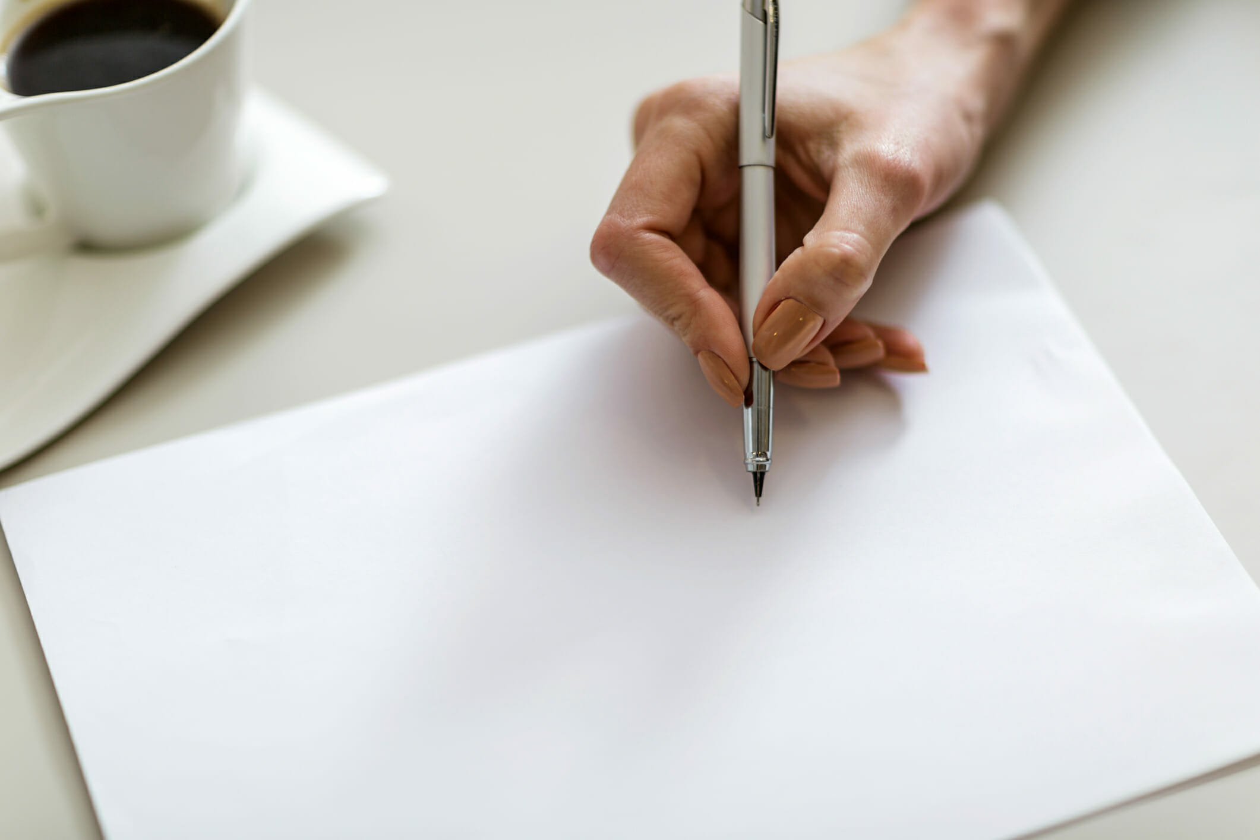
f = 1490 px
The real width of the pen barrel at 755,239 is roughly 0.8 cm.
